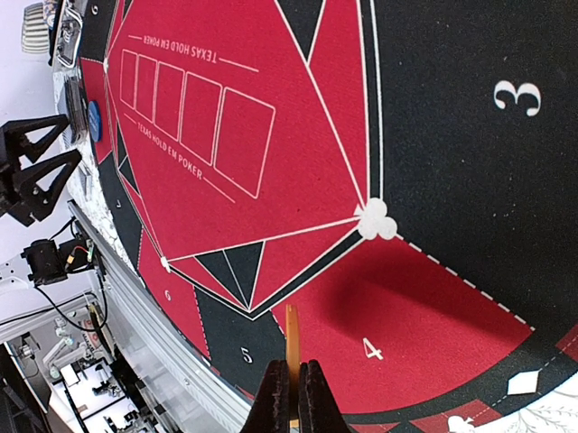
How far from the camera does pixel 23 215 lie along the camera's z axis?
0.24 meters

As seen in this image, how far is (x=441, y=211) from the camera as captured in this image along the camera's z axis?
0.294 ft

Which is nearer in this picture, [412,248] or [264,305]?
[412,248]

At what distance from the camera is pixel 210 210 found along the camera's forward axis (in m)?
0.18

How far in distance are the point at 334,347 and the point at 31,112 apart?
81.7 centimetres

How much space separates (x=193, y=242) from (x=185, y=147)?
0.215 ft

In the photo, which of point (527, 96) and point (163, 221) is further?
point (163, 221)

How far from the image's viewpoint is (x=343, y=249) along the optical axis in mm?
121

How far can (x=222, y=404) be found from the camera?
301mm

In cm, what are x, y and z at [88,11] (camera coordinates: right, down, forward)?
(-22.4, -22.5, 23.7)

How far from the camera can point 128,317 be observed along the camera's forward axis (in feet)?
1.58

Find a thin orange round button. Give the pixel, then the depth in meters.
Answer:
(292, 338), 0.096 meters

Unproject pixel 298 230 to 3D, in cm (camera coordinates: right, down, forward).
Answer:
(0.3, 0.7, 13.4)

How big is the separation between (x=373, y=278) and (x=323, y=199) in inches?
1.43

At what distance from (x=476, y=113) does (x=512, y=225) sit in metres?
0.04

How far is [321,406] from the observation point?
65 mm

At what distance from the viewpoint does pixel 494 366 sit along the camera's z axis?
88 mm

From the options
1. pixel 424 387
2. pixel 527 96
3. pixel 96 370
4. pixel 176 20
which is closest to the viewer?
pixel 527 96
